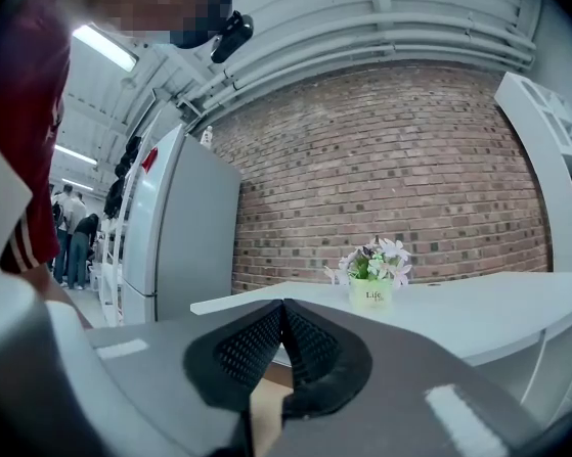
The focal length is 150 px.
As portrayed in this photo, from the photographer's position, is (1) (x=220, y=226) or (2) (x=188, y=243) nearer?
(2) (x=188, y=243)

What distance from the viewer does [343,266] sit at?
448mm

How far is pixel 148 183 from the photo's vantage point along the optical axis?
609 millimetres

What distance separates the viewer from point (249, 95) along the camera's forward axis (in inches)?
54.04

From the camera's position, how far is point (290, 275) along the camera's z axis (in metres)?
0.859

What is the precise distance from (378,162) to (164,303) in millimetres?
1266

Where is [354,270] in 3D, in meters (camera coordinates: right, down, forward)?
(0.199, 0.123, 0.423)

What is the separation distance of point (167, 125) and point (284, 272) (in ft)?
8.147

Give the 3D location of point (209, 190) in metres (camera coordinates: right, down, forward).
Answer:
(-0.433, -0.212, 0.801)

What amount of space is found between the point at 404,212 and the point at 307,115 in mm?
960

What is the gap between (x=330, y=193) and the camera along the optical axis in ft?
2.760

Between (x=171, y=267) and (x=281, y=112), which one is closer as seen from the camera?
(x=171, y=267)

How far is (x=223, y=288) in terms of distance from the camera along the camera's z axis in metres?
0.870

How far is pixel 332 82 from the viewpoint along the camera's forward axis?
0.972 meters

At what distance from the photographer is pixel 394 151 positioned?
71.2cm

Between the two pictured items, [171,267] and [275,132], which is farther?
[275,132]

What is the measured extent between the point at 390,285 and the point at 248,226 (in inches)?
35.34

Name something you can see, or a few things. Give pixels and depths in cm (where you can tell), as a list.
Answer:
- brick wall [405, 158]: 68.1 cm
- flower pot [371, 276]: 35.9 cm
- bench [485, 311]
